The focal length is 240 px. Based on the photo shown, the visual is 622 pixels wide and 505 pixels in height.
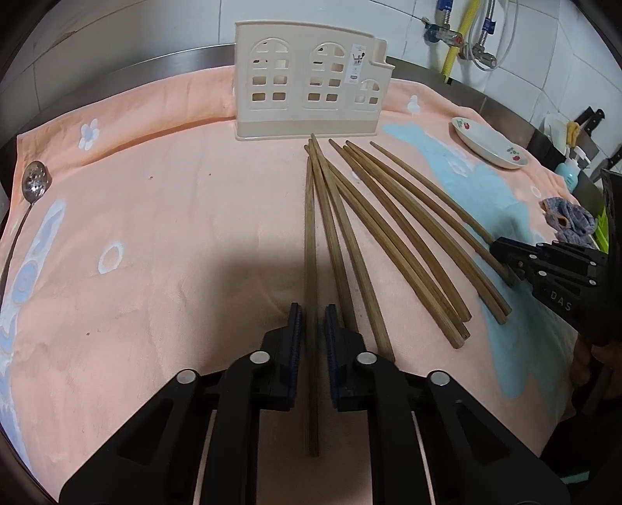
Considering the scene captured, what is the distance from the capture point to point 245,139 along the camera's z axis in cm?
24.6

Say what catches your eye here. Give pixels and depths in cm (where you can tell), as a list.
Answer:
- slotted spoon [34,183]
- peach towel [156,241]: 14.4 cm

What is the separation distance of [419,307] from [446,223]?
0.334 ft

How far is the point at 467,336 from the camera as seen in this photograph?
0.123 metres

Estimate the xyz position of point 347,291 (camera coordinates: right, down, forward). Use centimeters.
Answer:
(2.0, 2.3, 13.7)

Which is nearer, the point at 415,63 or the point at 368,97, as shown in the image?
the point at 368,97

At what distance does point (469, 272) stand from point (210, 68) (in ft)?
1.212

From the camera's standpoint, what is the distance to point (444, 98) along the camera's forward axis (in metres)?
0.371

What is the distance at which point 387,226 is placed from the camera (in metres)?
0.175

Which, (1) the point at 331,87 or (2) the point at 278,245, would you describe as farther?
(1) the point at 331,87

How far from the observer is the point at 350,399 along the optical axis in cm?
6.3

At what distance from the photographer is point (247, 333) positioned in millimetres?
116

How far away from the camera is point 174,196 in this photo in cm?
17.5

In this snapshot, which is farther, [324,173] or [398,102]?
[398,102]

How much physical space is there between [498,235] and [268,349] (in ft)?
0.809

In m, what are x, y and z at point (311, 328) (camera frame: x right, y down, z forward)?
(-0.001, 0.040, 0.122)

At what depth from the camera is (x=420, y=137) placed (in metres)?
0.335

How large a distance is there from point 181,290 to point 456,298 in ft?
0.578
